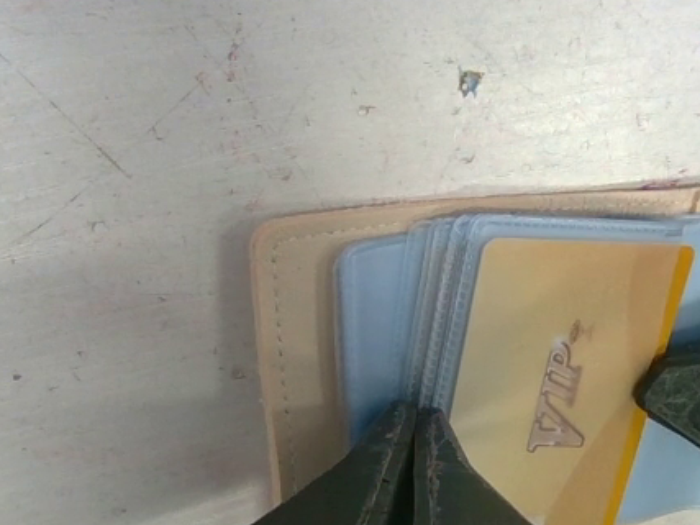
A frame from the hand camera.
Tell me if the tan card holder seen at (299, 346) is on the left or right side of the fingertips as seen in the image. left
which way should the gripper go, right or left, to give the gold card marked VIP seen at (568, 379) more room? left
